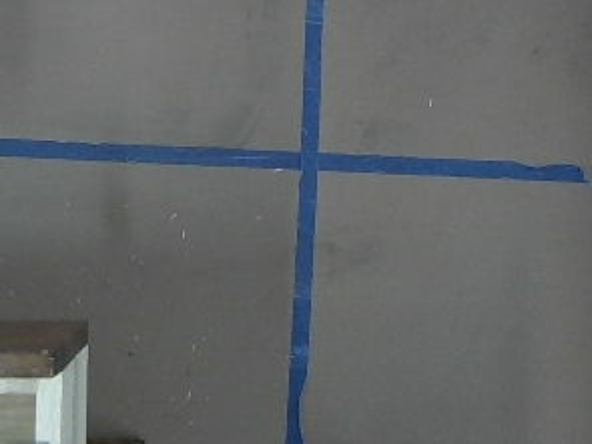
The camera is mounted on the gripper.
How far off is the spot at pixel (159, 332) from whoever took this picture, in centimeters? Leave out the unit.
51.1

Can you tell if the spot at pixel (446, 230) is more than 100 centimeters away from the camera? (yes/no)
no

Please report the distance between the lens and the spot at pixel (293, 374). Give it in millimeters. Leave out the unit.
518

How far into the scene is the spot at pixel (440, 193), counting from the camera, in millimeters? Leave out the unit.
518

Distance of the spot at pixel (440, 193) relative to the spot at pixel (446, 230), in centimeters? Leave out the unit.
2.0

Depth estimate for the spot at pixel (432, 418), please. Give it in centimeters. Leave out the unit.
52.5

